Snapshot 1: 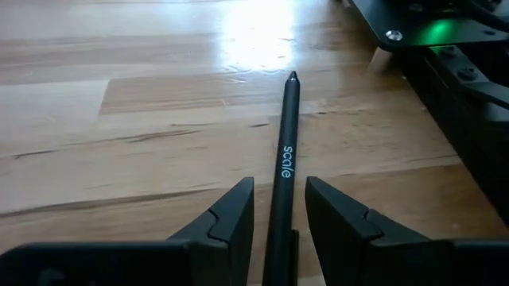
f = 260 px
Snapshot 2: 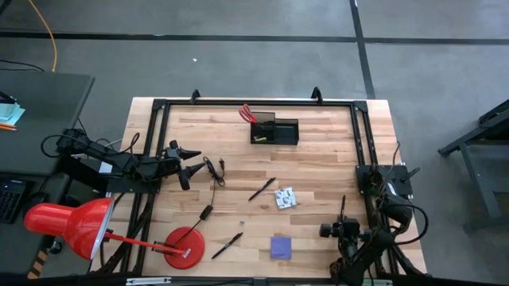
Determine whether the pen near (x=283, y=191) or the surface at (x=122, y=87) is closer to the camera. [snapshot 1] The pen near (x=283, y=191).
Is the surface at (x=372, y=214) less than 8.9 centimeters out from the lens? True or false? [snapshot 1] True.
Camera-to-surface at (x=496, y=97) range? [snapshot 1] 12.4 centimeters.
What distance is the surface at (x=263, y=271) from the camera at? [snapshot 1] 10.4 centimeters.
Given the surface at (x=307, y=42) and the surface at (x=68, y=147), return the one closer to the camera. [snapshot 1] The surface at (x=68, y=147).
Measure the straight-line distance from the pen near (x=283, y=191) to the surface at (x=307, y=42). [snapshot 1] 13.1 centimeters.
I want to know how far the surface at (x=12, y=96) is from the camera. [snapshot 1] 16.1 centimeters.
